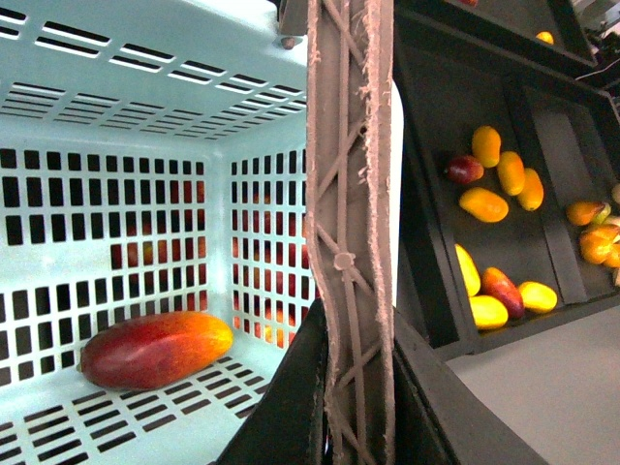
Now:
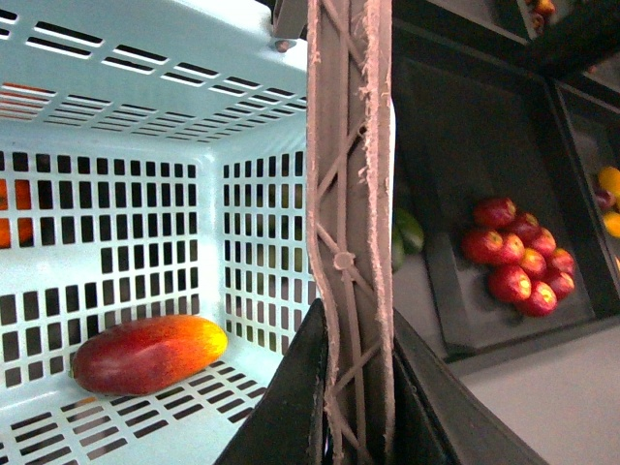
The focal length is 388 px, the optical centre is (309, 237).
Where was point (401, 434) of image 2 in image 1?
on the gripper
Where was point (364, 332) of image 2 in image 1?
moved
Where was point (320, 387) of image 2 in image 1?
on the gripper
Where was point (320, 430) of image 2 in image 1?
on the gripper
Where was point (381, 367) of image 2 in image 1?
on the gripper
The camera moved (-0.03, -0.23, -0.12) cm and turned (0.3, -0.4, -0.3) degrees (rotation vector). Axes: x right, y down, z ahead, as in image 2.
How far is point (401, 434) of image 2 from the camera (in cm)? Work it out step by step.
Same point in image 1: it moves with the camera, so can't triangulate
Depth by eye ≈ 7.0 cm
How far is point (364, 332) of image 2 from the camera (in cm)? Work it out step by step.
Same point in image 1: it moved, so can't triangulate
Depth by eye ≈ 7.4 cm
